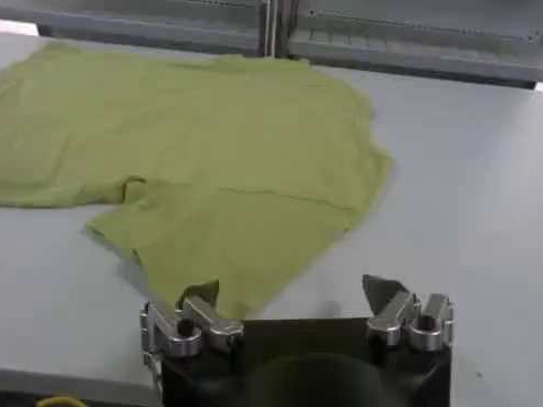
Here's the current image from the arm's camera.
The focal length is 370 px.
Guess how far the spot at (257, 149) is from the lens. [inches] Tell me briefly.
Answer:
The camera is separated from the spot at (257, 149) by 15.6in.
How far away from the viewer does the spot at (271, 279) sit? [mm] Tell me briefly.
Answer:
Along the camera's viewing axis, the spot at (271, 279) is 253mm out.
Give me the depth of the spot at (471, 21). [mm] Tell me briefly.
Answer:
Looking through the camera, the spot at (471, 21) is about 1296mm away.
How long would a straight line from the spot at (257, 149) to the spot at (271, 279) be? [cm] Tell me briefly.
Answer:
The distance separating the spot at (257, 149) and the spot at (271, 279) is roughly 18.1cm.
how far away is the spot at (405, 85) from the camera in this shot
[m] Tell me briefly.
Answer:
From the lens, the spot at (405, 85) is about 0.609m away.
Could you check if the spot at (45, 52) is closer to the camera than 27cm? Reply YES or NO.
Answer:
NO
